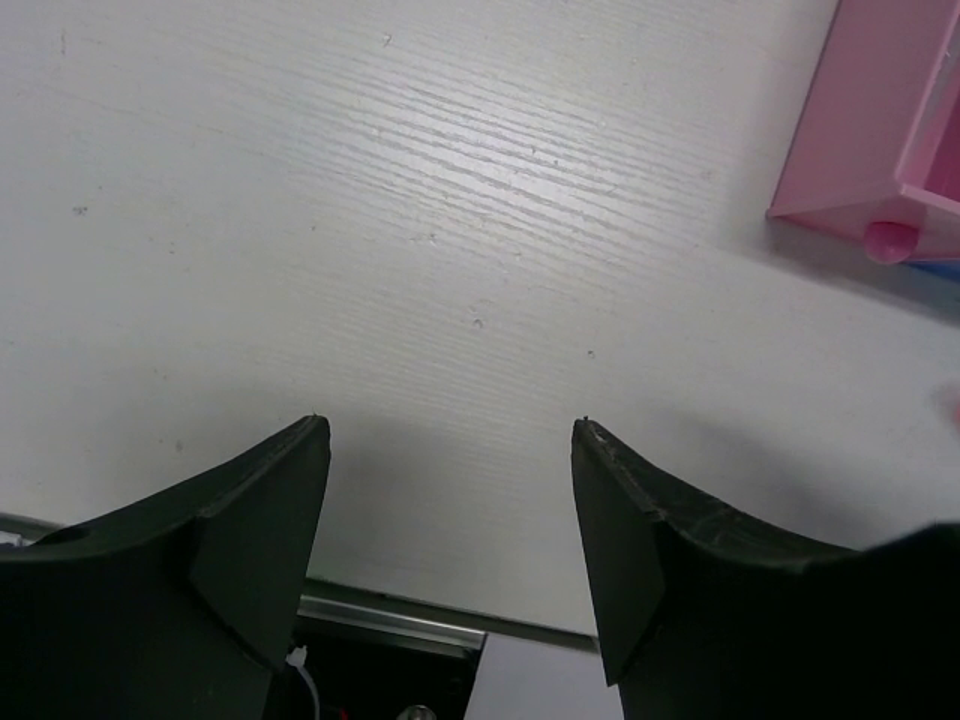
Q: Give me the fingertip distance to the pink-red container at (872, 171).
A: 18.7cm
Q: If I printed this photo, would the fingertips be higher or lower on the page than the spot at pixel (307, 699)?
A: higher
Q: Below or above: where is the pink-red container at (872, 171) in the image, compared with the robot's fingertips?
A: above
